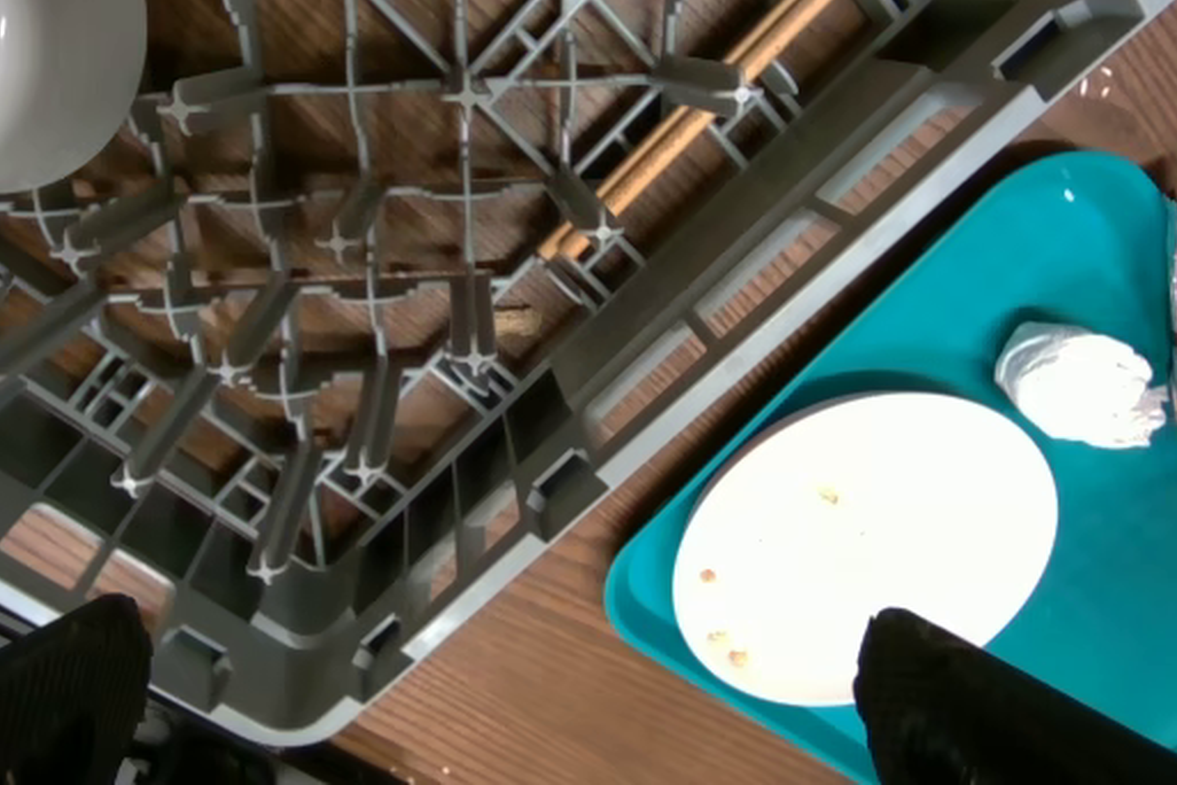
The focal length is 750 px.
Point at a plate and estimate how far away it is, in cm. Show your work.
Position in the image: (879, 510)
Edge pixels: (677, 621), (1045, 461)
Size in the image = √((1045 − 677)² + (621 − 461)²) = 401 px
Physical size ≈ 18.7 cm
Depth = focal length × physical size / size in the image = 750 × 18.7 / 401 = 35.0 cm
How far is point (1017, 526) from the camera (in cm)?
35.9
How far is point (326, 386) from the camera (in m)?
0.30
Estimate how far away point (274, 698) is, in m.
0.28
